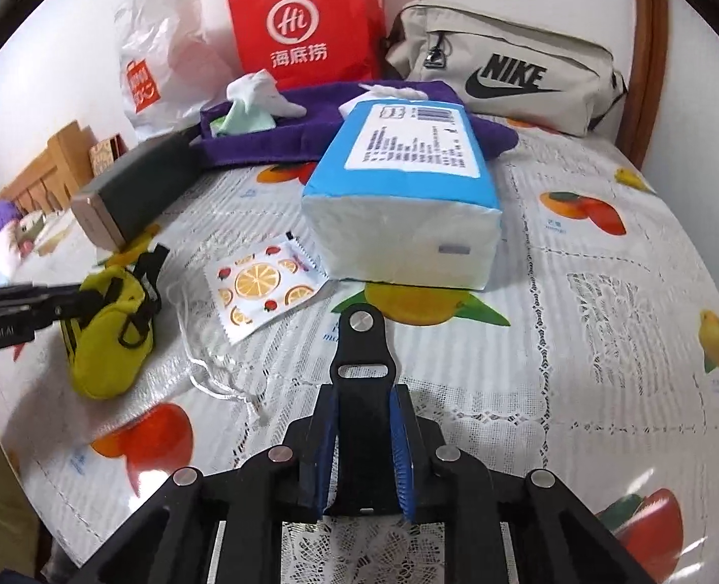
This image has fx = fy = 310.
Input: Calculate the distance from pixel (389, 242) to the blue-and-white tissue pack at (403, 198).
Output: ~1.0 inches
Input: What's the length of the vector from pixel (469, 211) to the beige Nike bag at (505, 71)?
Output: ~14.4 inches
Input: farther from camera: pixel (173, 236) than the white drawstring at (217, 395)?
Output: yes
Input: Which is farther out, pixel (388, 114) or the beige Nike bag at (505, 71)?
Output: the beige Nike bag at (505, 71)
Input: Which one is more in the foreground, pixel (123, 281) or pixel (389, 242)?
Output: pixel (389, 242)
